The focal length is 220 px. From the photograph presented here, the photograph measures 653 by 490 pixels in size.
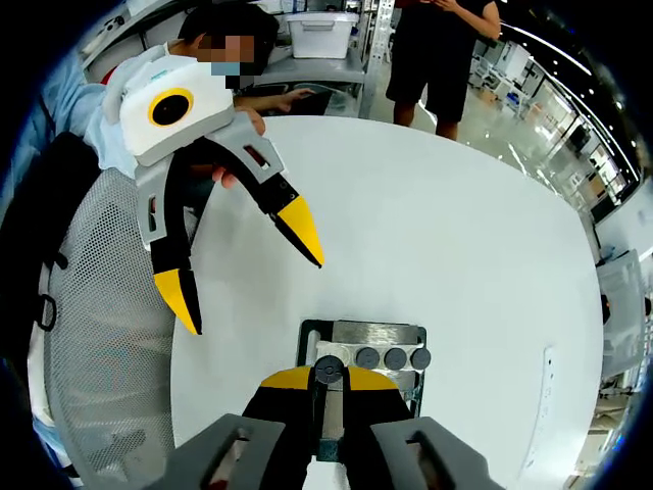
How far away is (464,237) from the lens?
27.2cm

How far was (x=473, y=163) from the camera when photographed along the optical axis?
1.136 feet

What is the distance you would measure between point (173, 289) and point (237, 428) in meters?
0.102

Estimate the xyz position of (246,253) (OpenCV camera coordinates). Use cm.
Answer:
(-9.8, -0.8, 24.2)

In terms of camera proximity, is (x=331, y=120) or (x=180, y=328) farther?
(x=331, y=120)

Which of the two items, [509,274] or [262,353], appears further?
[509,274]

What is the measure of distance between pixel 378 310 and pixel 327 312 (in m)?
0.056

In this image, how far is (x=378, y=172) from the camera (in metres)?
0.304

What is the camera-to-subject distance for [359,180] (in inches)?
11.60

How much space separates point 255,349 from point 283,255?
0.110 metres

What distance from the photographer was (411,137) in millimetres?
353

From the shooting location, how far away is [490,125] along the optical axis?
74.14 inches

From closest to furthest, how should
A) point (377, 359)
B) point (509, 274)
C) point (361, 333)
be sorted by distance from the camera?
point (377, 359) < point (361, 333) < point (509, 274)

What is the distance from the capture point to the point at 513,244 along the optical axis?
0.279 metres

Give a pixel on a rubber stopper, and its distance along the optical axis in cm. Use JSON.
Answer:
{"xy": [330, 369], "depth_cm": 11.6}

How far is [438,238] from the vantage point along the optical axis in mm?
267

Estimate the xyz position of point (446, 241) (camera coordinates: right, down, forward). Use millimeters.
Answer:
(162, -26, 266)

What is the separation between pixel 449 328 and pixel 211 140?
0.983 ft
